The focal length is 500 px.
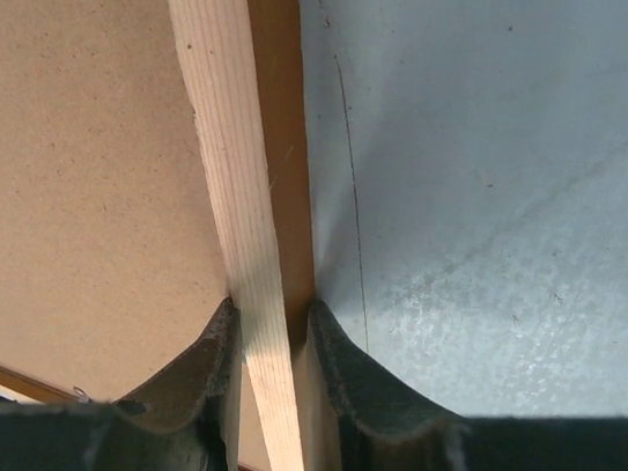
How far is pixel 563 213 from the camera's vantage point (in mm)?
102

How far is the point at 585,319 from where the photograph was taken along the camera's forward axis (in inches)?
4.62

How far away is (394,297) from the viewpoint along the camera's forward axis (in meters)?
0.135

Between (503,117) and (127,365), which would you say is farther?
(127,365)

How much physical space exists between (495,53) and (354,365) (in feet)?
0.197

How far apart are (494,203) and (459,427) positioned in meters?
0.080

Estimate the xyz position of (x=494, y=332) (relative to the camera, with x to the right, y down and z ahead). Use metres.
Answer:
(0.046, 0.025, 0.131)

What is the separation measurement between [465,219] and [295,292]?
4.5cm

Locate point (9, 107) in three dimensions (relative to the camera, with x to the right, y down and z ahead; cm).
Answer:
(-7.9, -3.3, 12.5)

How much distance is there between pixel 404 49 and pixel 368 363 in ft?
0.190

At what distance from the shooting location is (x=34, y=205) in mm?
151

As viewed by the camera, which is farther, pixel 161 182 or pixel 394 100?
pixel 161 182

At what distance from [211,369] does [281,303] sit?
1.43 inches

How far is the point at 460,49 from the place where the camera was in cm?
8.8

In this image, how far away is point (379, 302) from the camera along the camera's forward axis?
13.9cm

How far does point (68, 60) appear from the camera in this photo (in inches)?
4.26

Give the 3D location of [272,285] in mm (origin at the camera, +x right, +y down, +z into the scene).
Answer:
(-10, 12, 119)

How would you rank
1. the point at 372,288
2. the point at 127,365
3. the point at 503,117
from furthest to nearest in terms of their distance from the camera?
the point at 127,365 → the point at 372,288 → the point at 503,117

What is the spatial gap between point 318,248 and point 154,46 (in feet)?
0.206

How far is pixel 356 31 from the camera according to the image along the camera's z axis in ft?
0.301

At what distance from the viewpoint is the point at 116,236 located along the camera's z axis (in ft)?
0.477

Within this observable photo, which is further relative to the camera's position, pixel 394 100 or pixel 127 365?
pixel 127 365

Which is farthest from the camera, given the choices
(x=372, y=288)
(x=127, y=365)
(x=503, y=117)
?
(x=127, y=365)
